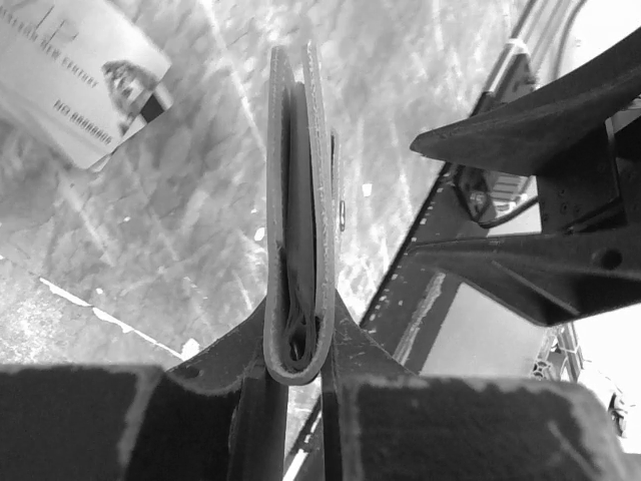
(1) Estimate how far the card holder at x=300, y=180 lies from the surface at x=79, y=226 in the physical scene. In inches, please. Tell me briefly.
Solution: Approximately 6.0 inches.
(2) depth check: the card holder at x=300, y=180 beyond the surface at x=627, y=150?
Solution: No
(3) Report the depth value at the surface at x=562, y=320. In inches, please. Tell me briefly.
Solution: Close to 8.1 inches.
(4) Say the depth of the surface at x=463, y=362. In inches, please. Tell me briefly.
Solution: The depth is 20.5 inches.
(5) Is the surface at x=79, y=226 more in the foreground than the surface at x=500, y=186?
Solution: Yes
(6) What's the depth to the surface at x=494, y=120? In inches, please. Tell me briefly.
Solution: It's 8.1 inches away.
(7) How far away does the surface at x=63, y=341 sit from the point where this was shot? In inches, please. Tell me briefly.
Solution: Roughly 7.8 inches from the viewpoint.
